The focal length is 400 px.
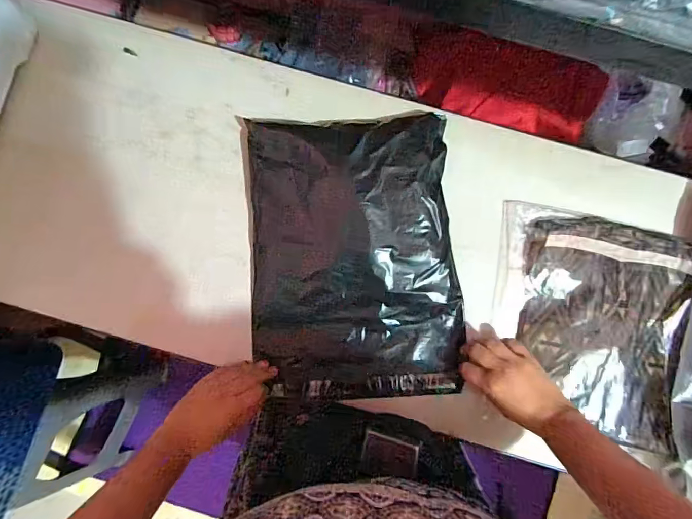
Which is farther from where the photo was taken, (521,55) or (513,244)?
(521,55)

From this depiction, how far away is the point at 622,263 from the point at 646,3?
12.50 inches

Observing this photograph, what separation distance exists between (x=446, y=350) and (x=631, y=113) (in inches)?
30.91

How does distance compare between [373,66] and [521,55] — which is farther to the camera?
[373,66]

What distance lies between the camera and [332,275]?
1.851 feet

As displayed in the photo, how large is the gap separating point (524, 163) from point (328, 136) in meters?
0.318

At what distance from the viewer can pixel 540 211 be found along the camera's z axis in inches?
22.16

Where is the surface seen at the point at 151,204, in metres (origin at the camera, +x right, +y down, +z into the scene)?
(-0.288, -0.082, 0.604)

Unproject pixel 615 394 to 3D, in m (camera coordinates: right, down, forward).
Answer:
(0.364, 0.182, 0.536)

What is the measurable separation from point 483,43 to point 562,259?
53.3 cm

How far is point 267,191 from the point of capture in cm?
55.5

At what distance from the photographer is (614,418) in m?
0.532

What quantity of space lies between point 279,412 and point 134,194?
0.383 m

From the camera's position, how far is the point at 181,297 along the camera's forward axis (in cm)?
61.2

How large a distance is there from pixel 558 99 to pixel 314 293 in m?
0.679

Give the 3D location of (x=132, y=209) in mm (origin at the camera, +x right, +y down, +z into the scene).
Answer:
(-320, -74, 611)

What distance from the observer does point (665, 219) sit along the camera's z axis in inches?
22.69

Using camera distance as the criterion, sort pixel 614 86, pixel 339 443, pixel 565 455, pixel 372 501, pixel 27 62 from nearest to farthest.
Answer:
pixel 372 501
pixel 565 455
pixel 339 443
pixel 27 62
pixel 614 86

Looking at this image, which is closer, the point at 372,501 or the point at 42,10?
the point at 372,501

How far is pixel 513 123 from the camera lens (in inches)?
33.47

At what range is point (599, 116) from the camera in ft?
3.186

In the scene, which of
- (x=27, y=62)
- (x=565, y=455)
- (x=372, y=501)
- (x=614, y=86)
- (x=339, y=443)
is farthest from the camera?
(x=614, y=86)

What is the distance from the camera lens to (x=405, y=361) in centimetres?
56.3
